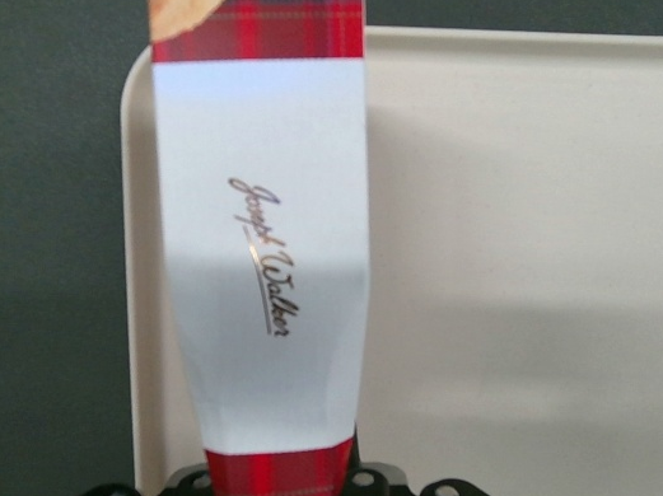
**Question:** Is it the case that the surface at column 597, row 103 lies farther from the camera than the surface at column 266, row 31?
A. No
B. Yes
**Answer:** B. Yes

**Question:** Tell me the distance between the camera and the surface at column 37, row 220.
A. 31.8 centimeters
B. 12.3 centimeters
C. 51.0 centimeters
D. 19.8 centimeters
**Answer:** D. 19.8 centimeters

**Question:** How far is the surface at column 164, row 289 from me, looking through this camera?
A. 20.3 centimeters
B. 13.3 centimeters
C. 31.0 centimeters
**Answer:** A. 20.3 centimeters

**Question:** distance from camera to the surface at column 5, row 57?
A. 12.5 centimeters
B. 19.2 centimeters
**Answer:** B. 19.2 centimeters

**Question:** how far away is the surface at column 62, row 168 from the camera in this shot
A. 19.6 centimeters
B. 40.1 centimeters
C. 9.6 centimeters
D. 4.7 centimeters
**Answer:** A. 19.6 centimeters

